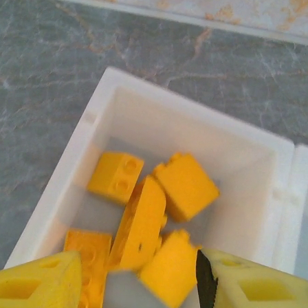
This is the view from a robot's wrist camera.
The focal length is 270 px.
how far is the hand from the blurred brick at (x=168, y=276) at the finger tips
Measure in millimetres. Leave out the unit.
88
